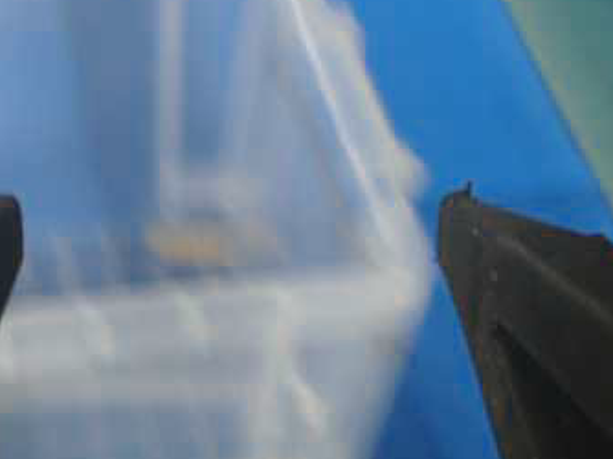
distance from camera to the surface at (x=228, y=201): 23 inches
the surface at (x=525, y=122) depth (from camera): 26 inches
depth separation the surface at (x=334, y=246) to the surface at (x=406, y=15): 11 inches
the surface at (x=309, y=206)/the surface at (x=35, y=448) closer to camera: the surface at (x=35, y=448)
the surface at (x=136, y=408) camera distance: 15 inches
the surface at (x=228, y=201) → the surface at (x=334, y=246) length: 6 inches
